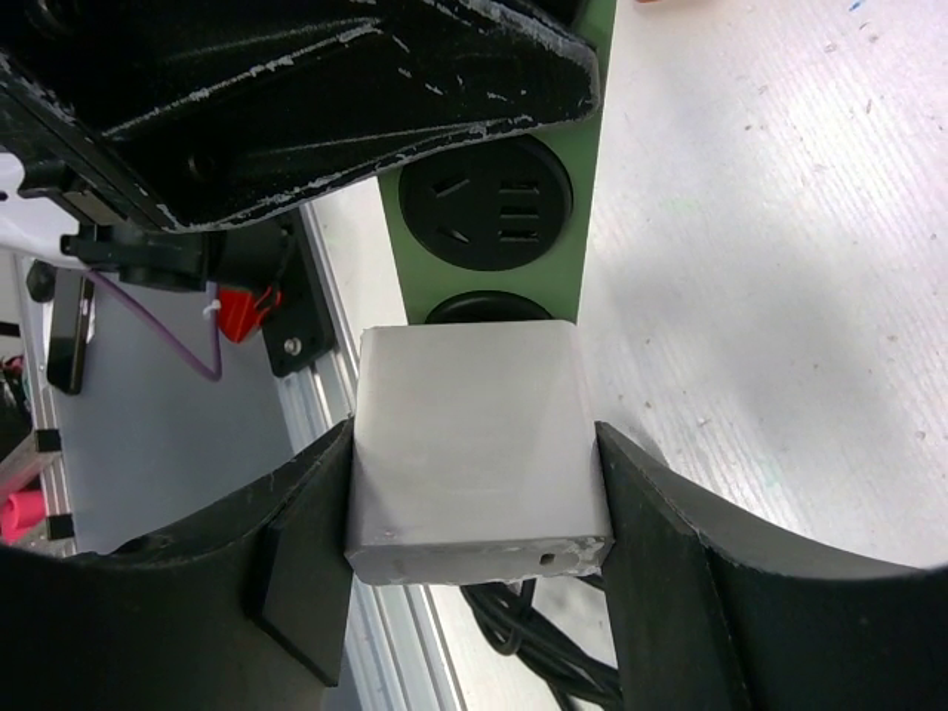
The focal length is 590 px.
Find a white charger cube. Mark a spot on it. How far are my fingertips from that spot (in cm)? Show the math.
Where the fingertips would meet: at (480, 434), depth ≈ 14.9 cm
White charger cube: at (479, 488), depth ≈ 11.8 cm
Forward = object depth − fingertip depth = 11.8 − 14.9 = -3.1 cm
Right of the fingertips ≈ 0.0 cm
Down from the fingertips ≈ 0.7 cm
Distance = √(forward² + right² + down²) = √((-3.1)² + 0.0² + 0.7²) = 3.2 cm
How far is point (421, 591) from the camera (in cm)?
38.6
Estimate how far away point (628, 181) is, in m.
0.31
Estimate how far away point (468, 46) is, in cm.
8.6
